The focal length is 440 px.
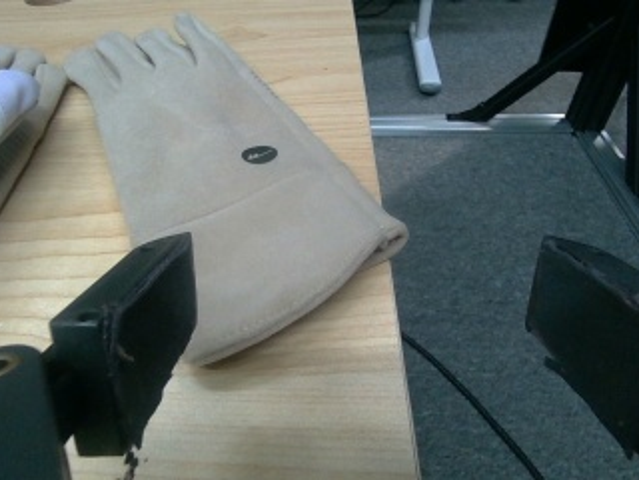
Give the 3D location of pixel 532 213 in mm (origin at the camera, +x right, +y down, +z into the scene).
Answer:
(503, -64, 1024)

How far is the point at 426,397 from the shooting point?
29.17 inches

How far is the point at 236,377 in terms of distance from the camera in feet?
0.414

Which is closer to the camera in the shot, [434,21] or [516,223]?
[516,223]

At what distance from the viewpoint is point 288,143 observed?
18.6 cm

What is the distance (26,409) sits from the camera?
0.169 ft

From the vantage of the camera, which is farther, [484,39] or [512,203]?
[484,39]

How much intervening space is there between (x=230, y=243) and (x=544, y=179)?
3.742ft

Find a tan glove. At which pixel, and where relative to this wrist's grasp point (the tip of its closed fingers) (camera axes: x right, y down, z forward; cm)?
(216, 191), offset (-4.8, -2.5, 5.3)

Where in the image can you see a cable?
(474, 401)

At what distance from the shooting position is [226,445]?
0.114 meters

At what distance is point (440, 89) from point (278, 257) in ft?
4.711

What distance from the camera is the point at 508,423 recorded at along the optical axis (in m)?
0.700

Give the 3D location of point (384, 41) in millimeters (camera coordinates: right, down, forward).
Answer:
(253, -775, 1687)

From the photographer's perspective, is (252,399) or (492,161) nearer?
(252,399)

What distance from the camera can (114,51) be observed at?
245mm

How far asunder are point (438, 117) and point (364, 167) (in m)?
1.210

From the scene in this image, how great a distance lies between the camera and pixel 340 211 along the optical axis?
0.154 meters

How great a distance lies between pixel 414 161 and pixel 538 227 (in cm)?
35.7
